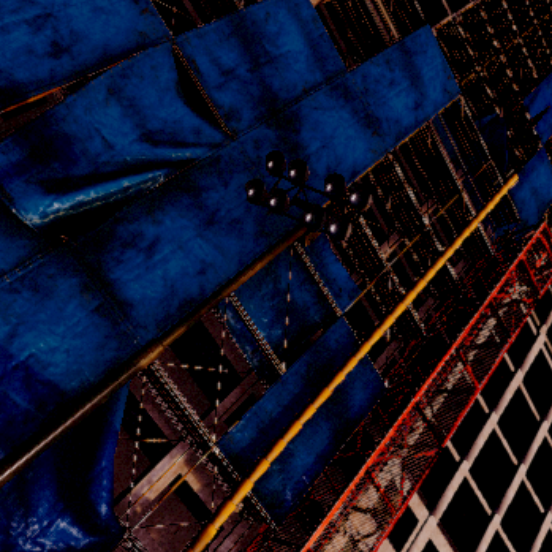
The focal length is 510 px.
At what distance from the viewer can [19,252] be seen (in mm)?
14208

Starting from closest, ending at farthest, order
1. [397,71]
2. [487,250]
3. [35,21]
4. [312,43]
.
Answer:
1. [35,21]
2. [312,43]
3. [397,71]
4. [487,250]

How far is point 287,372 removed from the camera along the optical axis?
62.0 ft

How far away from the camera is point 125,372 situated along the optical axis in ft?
29.2

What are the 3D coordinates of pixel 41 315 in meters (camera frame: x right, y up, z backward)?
(-6.77, -1.17, -14.08)

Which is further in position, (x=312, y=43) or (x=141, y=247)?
(x=312, y=43)

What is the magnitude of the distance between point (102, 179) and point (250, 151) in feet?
21.2

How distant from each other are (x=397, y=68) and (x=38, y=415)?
2350 centimetres

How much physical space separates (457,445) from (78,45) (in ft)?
97.3

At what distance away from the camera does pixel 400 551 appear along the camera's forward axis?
22.8m

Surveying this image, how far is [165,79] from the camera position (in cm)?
1858

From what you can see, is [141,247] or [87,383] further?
[141,247]

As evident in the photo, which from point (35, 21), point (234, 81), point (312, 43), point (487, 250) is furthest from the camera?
point (487, 250)

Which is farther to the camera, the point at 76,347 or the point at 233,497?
the point at 233,497

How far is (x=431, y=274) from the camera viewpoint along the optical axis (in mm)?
24734

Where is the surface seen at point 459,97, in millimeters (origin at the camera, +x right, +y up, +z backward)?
(9865, 9398, -30915)

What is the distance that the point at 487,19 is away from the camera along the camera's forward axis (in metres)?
47.3

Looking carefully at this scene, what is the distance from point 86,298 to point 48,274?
1259 mm

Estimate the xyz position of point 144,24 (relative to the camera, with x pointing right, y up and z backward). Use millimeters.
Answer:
(-4642, 8449, -18922)

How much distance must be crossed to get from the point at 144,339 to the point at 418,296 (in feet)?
56.6

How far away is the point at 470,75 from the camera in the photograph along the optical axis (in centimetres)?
4194

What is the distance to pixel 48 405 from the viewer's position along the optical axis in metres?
13.5

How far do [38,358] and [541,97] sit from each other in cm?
4632
